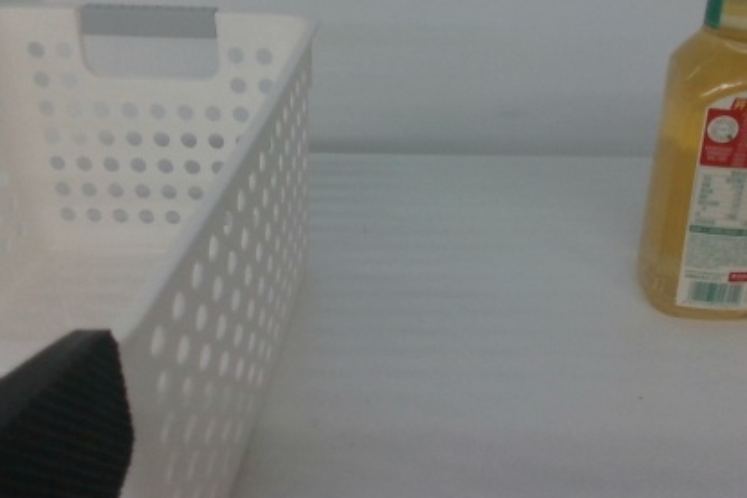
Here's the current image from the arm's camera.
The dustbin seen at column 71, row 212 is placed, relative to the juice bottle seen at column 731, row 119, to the left in this shot.
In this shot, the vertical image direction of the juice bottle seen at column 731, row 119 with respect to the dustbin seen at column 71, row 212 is up.
